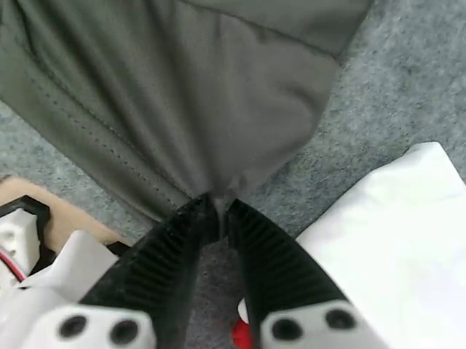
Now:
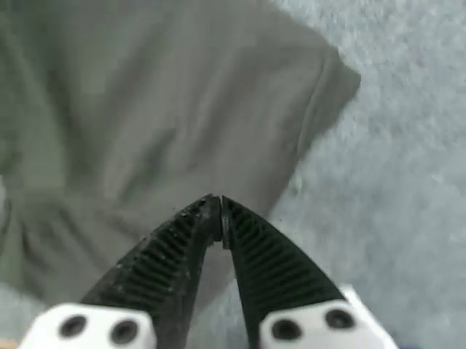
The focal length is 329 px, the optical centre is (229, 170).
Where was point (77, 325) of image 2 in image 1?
on the gripper
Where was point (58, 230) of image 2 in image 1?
[85, 46]
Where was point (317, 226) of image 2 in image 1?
[404, 64]
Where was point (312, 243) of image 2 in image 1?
[394, 88]
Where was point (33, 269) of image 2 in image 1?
[58, 97]
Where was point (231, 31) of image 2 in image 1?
out of view
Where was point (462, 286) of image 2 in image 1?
out of view
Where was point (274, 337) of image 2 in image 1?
on the gripper
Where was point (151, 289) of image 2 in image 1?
on the gripper
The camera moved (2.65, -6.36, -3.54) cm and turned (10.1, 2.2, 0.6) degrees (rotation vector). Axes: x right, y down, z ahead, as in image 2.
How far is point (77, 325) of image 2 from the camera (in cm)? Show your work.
Same point in image 1: it moves with the camera, so can't triangulate
Depth by eye ≈ 7.5 cm
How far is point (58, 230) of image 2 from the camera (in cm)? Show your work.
Same point in image 1: (85, 46)
Lens distortion: small
With the camera's turn undone = (85, 46) rotated by (-10.1, -2.2, -0.6) degrees = (76, 109)
Parallax in y = 109 - 230 = -121 px
Pixels from centre = 109 - 170 = -61 px
Depth = (focal length × move down - pixels from centre × move ahead) / parallax = (329 × (-6.36) - (-61) × (-3.54)) / (-121) = (-2092.44 - 215.94) / (-121) = -2308.38 / (-121) = 19.1 cm
